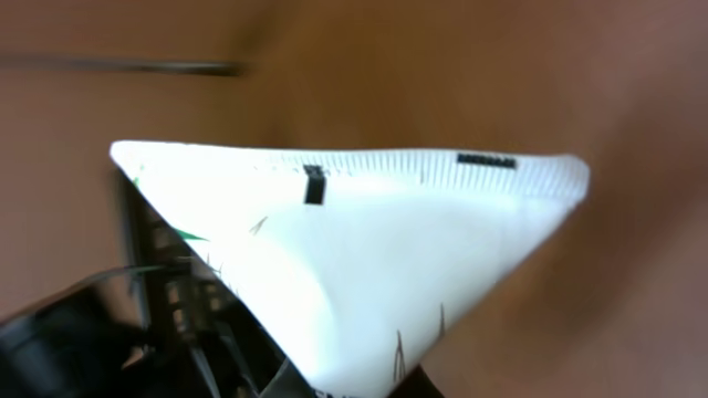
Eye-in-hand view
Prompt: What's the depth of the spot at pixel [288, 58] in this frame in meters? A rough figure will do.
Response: Approx. 0.66 m.

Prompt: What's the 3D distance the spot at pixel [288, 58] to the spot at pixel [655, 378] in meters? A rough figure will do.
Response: Approx. 0.65 m.

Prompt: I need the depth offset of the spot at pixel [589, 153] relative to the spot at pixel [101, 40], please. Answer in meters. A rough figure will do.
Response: Approx. -0.41 m.

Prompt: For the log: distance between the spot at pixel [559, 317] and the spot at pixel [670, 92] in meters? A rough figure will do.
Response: Approx. 0.19 m.

